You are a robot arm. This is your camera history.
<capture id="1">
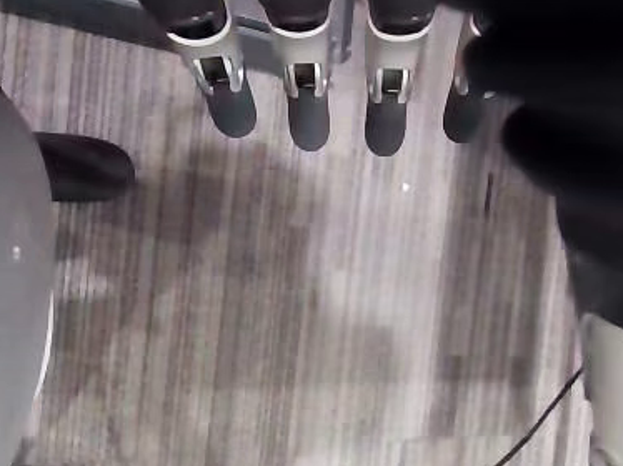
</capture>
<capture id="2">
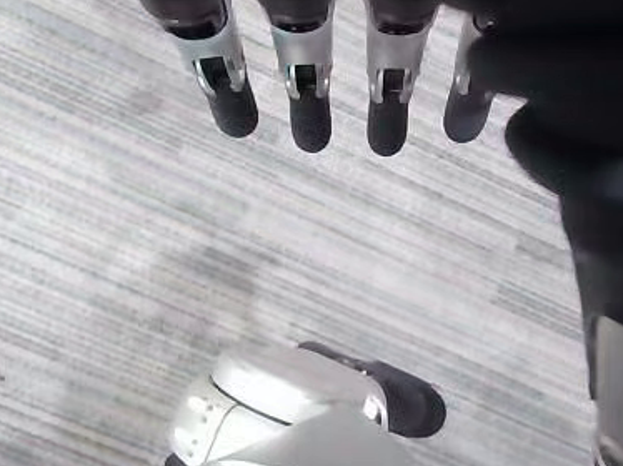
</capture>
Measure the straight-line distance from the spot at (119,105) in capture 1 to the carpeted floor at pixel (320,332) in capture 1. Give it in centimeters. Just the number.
31.9
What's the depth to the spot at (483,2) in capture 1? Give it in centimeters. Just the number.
6.4
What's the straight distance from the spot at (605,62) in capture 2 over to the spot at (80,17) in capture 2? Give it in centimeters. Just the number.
65.0
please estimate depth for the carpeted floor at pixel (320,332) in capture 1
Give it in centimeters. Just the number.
59.1
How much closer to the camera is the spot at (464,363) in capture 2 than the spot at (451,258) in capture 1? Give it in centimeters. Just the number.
9.2
